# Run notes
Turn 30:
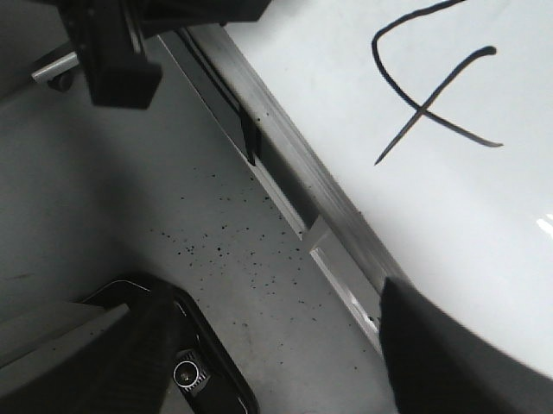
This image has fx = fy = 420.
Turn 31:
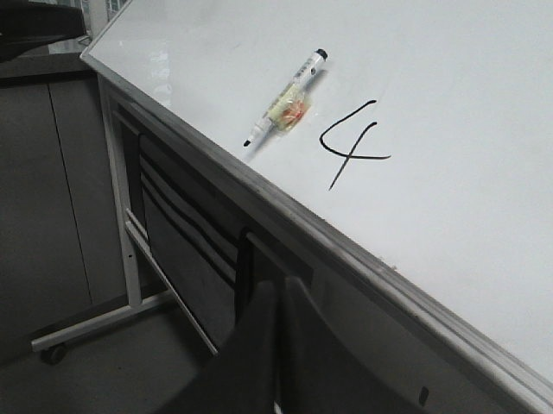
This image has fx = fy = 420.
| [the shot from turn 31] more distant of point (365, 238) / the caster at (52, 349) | The caster at (52, 349). |
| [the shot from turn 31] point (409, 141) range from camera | 14 in. |
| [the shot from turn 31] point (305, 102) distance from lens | 18 in. |
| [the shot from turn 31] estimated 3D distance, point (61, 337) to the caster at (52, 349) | 2 in. |
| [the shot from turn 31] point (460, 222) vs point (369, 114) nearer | Point (460, 222). |
